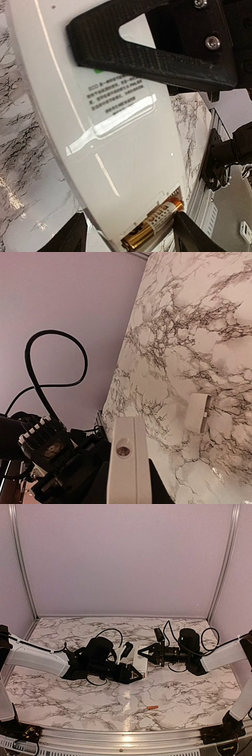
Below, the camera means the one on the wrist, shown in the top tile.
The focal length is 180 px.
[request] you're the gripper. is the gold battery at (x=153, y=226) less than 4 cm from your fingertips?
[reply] yes
